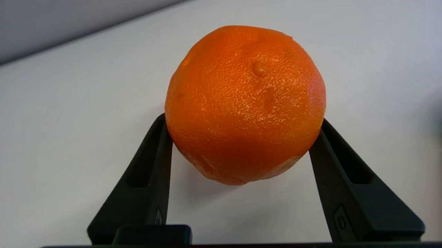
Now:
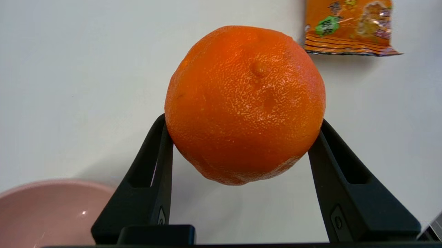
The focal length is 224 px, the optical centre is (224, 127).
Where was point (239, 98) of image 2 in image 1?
moved
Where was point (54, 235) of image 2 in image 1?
out of view
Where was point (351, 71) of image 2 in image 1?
out of view
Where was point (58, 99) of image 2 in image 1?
out of view
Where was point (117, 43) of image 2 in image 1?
out of view
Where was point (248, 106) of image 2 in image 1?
moved
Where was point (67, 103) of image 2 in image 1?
out of view
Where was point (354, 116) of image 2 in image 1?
out of view
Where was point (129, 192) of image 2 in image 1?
on the gripper
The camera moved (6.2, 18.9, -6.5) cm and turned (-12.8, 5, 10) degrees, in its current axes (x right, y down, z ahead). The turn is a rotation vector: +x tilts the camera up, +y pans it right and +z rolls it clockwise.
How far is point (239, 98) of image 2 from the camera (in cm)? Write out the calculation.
In image 1: it moved, so can't triangulate
Depth by eye ≈ 7.6 cm
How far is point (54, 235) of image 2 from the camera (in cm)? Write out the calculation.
In image 1: out of view, so can't triangulate
Depth by eye ≈ 18.0 cm
